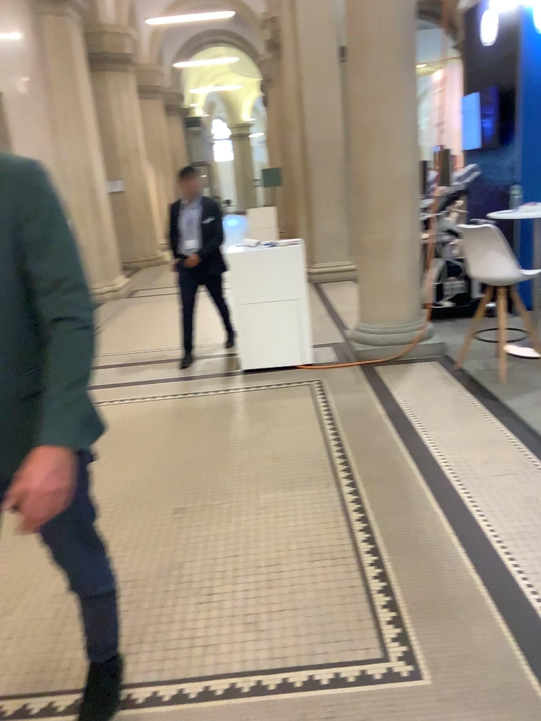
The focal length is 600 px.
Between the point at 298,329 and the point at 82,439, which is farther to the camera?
the point at 298,329

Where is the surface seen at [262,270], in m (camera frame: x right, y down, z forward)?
(-0.07, -0.69, 4.70)

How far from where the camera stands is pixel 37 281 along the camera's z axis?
1.32 m

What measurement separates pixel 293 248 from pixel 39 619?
10.7ft

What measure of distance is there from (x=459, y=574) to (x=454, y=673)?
1.53ft

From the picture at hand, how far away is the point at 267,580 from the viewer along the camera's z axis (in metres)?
2.31

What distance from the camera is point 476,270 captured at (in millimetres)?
4105

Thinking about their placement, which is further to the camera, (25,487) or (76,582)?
(76,582)

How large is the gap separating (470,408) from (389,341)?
1.33 metres

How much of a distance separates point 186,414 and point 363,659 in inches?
97.1

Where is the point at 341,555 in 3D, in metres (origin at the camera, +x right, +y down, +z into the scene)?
(0.28, 0.79, 2.42)

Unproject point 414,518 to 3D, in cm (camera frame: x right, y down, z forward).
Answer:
(62, 70, 261)

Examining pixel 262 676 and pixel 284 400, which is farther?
pixel 284 400

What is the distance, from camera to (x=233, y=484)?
121 inches

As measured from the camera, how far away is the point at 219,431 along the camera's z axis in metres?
3.79

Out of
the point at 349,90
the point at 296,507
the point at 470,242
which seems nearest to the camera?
the point at 296,507

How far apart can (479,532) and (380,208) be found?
9.44 feet

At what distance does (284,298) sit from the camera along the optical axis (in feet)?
15.6

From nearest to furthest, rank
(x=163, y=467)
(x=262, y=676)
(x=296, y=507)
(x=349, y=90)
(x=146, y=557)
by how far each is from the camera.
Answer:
(x=262, y=676)
(x=146, y=557)
(x=296, y=507)
(x=163, y=467)
(x=349, y=90)

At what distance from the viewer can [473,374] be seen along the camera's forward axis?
432 centimetres

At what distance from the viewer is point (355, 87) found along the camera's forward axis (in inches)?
176

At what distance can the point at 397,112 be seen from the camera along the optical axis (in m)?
4.47

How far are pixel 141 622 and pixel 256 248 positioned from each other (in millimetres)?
3145
